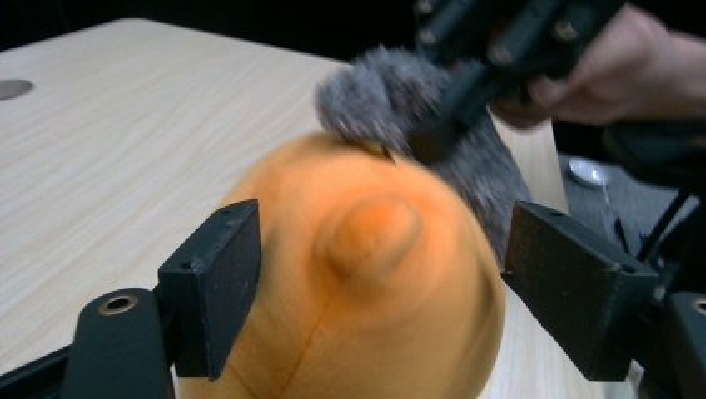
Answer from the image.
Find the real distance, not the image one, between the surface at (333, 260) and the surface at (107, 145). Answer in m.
0.275 metres
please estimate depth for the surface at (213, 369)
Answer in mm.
69 millimetres
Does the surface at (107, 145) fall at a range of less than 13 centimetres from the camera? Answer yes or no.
No
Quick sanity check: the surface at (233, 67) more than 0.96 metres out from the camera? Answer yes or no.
No
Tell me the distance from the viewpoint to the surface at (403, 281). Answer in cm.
10.0 centimetres
